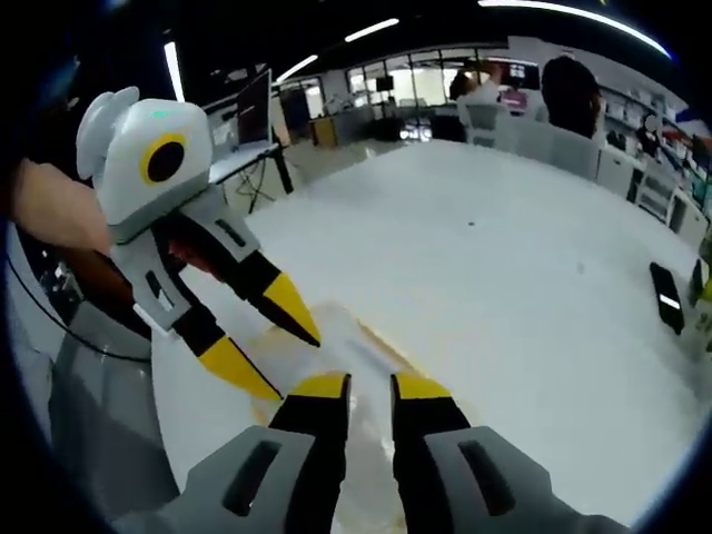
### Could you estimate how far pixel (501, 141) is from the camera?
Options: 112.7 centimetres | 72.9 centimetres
72.9 centimetres

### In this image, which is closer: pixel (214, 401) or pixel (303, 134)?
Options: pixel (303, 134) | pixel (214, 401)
pixel (214, 401)

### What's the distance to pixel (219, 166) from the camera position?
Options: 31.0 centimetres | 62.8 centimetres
62.8 centimetres

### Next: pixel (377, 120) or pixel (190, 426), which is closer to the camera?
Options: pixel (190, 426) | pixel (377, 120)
pixel (190, 426)

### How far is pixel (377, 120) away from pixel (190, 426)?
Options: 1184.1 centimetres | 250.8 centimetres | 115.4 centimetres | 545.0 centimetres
545.0 centimetres

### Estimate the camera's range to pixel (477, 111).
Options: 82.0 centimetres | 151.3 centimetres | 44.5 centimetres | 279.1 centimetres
151.3 centimetres

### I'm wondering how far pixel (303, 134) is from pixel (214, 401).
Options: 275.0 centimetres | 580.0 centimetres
580.0 centimetres

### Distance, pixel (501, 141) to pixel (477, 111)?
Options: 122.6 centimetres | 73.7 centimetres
122.6 centimetres

